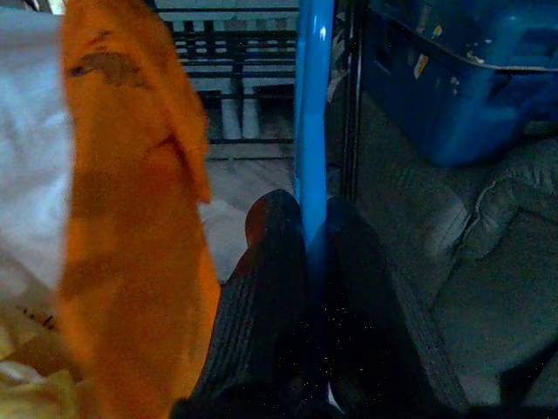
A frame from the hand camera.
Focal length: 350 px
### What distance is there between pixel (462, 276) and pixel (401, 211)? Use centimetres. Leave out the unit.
15.4

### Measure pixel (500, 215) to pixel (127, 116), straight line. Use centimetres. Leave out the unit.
49.0

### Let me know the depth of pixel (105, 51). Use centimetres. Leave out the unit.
21.7

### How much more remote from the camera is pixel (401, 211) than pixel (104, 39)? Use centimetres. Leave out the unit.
44.8

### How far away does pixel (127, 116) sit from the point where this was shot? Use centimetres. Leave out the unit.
22.4

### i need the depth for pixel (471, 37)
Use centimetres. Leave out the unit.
46.0

